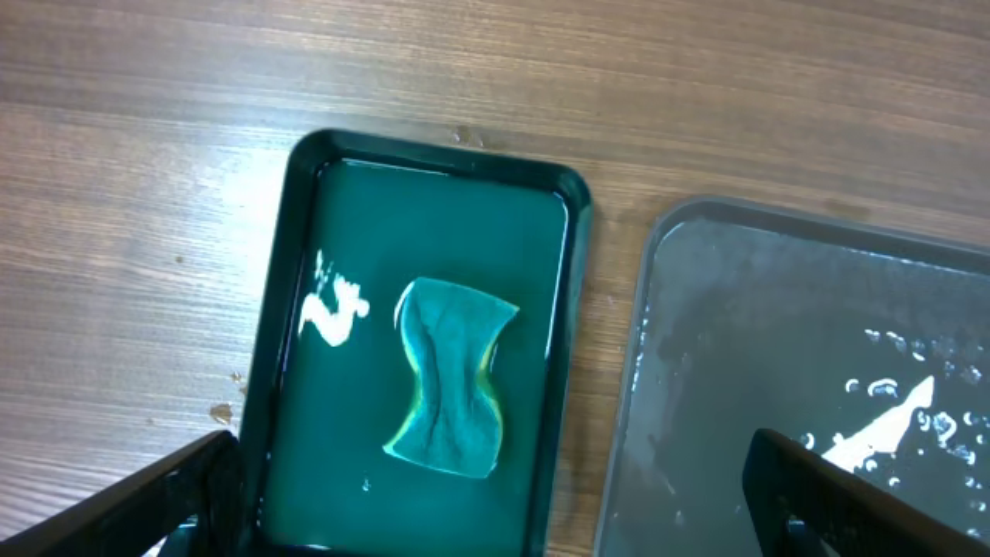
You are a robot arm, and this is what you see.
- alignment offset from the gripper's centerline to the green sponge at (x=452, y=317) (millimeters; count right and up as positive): (-27, -85)
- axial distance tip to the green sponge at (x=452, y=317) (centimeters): 19.6
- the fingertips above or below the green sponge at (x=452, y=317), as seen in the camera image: below
